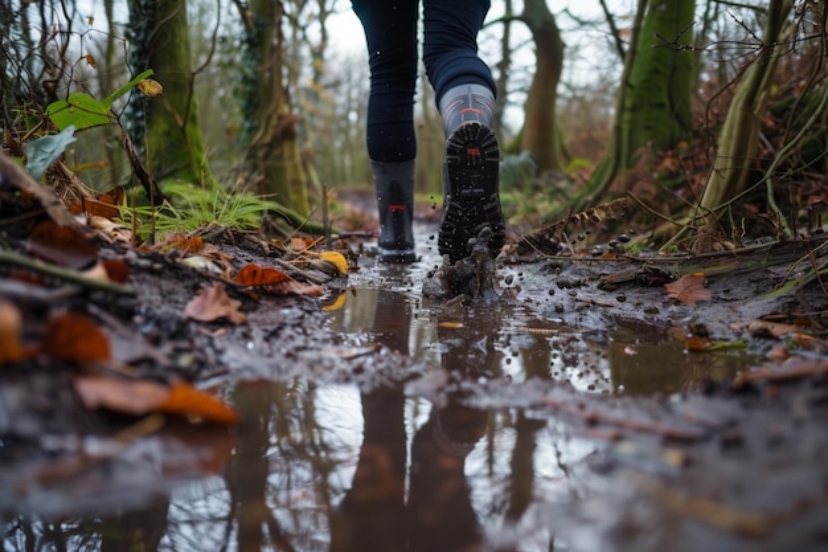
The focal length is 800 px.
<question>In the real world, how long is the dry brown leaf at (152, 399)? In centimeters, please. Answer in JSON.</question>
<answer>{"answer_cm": 14.4}</answer>
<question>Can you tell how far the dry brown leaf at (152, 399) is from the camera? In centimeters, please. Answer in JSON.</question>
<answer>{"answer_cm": 70.4}</answer>
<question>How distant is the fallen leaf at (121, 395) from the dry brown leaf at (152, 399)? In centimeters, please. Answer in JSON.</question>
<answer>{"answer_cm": 2.7}</answer>
